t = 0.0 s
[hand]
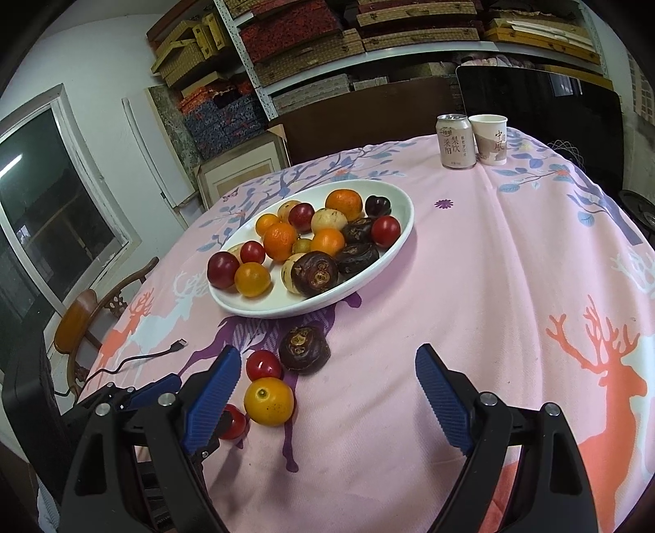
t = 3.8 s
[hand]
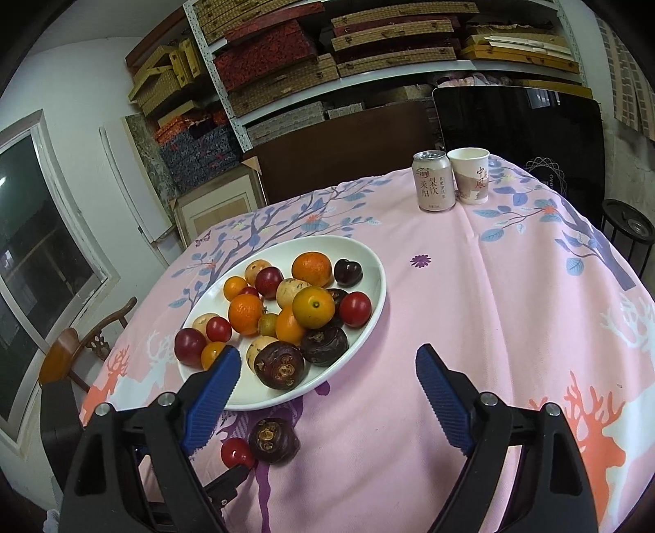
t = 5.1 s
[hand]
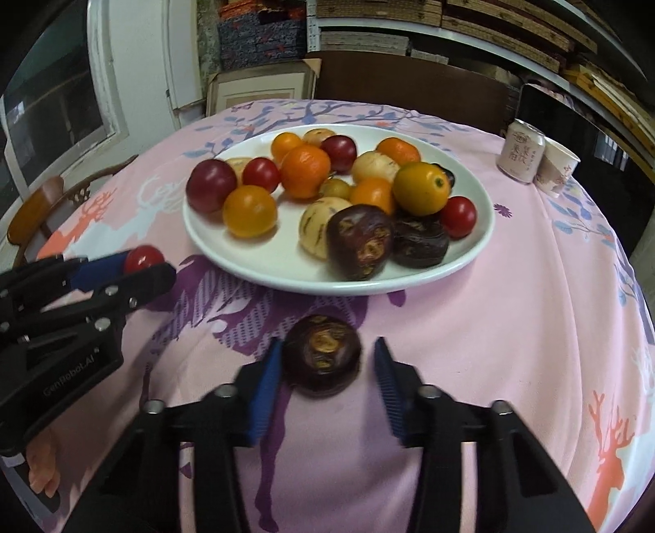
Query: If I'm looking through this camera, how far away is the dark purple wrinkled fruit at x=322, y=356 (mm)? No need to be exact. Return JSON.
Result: {"answer_mm": 109}
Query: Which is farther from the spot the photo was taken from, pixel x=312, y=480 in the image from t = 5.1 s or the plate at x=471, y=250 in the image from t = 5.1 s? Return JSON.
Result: {"answer": "plate at x=471, y=250 in the image from t = 5.1 s"}
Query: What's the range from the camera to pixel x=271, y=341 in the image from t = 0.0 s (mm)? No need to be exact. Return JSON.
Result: {"answer_mm": 229}
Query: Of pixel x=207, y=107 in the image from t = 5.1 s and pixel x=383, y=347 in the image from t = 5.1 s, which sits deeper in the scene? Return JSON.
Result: {"answer": "pixel x=207, y=107 in the image from t = 5.1 s"}
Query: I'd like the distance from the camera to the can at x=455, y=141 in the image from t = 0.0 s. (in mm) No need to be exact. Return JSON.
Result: {"answer_mm": 327}
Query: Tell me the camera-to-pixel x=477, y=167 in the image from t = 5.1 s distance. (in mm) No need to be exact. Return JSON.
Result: {"answer_mm": 289}
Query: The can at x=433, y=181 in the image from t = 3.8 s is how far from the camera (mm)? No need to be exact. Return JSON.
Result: {"answer_mm": 336}
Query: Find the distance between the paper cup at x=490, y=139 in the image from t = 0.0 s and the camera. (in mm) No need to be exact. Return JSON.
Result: {"answer_mm": 305}
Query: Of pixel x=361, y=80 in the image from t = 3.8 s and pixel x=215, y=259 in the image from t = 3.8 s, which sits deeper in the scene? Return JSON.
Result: {"answer": "pixel x=361, y=80 in the image from t = 3.8 s"}
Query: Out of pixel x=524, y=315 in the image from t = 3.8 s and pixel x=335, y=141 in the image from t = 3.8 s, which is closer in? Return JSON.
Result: {"answer": "pixel x=524, y=315 in the image from t = 3.8 s"}
